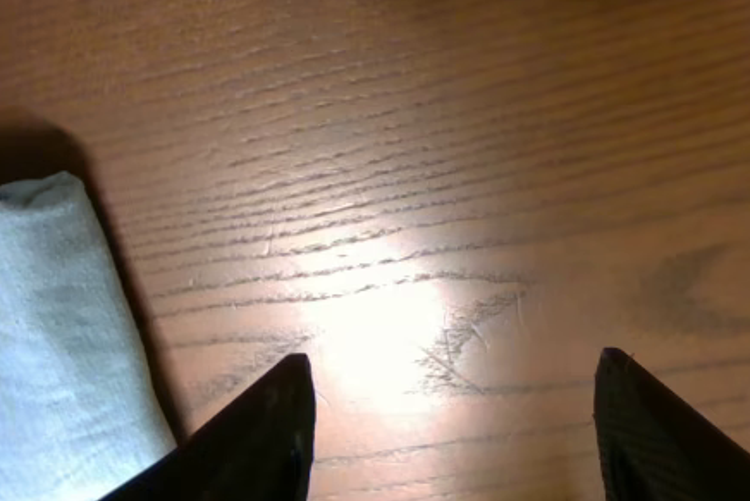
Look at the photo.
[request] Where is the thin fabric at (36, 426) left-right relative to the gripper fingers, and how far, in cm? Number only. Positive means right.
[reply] -14.0
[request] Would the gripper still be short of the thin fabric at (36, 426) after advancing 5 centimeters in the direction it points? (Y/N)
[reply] Y
